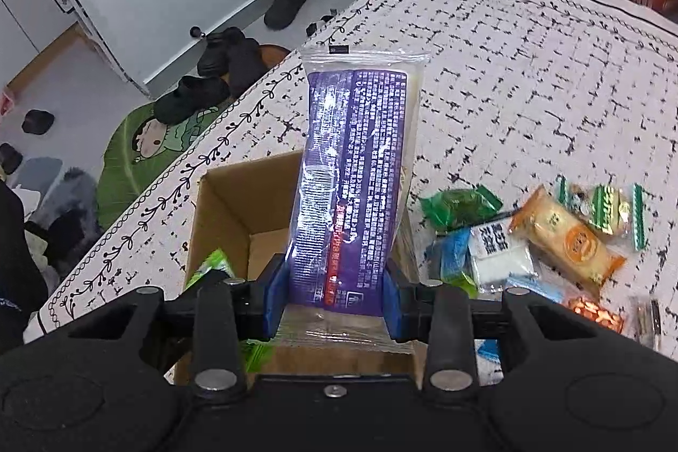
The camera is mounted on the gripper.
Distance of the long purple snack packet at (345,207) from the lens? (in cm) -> 13.6 centimeters
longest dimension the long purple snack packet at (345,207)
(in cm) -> 8.9 centimeters
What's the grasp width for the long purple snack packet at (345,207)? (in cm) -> 3.5 centimeters
